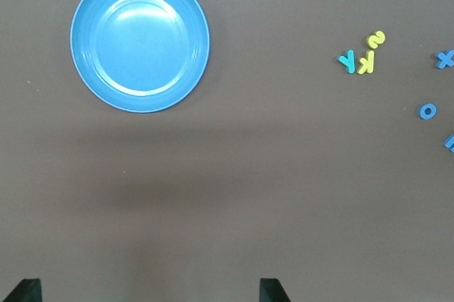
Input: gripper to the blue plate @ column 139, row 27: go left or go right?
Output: Confirmed: left.
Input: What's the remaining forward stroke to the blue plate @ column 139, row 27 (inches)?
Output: I'd say 15.2 inches.
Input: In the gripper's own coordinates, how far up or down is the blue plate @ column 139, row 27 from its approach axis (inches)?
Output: It's 8.0 inches up.
